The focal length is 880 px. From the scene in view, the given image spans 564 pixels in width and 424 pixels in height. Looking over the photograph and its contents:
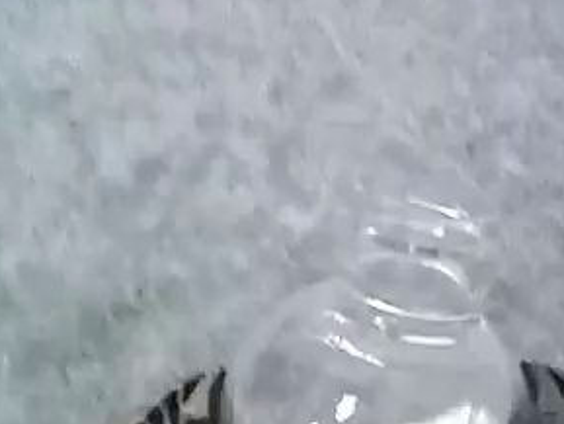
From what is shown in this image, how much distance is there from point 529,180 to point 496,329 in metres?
0.059

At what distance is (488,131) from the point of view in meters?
0.289

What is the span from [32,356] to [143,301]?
31 mm

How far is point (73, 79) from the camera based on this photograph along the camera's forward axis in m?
0.285

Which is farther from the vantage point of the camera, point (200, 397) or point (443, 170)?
point (443, 170)

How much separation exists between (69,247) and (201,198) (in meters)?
0.039

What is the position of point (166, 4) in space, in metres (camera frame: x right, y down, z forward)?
(-0.038, -0.069, 0.305)

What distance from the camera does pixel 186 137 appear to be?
0.277 meters

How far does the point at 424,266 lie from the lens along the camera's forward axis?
24.8cm

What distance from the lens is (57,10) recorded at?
11.78 inches

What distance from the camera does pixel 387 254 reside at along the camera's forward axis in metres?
0.253

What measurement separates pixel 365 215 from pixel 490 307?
0.047 m

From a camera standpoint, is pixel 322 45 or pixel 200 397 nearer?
pixel 200 397

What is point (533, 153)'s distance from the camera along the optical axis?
28.7 cm

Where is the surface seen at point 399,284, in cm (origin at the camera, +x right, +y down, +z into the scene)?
(3.3, 2.0, 24.6)

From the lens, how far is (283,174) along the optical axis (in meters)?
0.273

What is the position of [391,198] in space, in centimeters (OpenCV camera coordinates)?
(3.4, -0.4, 27.1)

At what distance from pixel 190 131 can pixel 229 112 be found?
0.014m

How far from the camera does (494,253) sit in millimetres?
265
